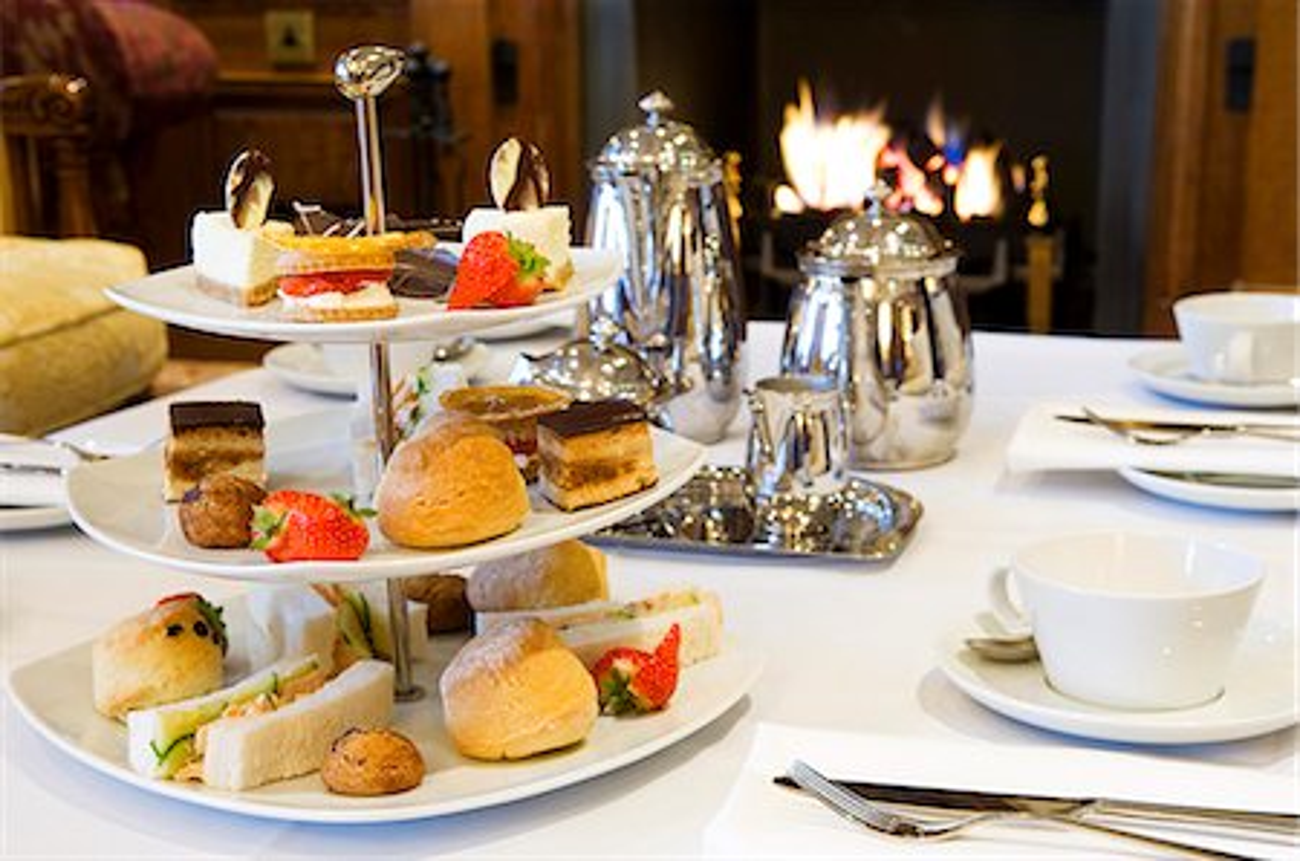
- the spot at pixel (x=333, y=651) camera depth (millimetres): 1196
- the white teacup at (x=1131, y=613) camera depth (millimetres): 1135
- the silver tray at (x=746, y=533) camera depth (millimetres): 1418
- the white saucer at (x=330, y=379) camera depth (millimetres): 1734
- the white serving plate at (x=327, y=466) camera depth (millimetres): 1278
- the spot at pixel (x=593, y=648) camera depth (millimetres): 1177
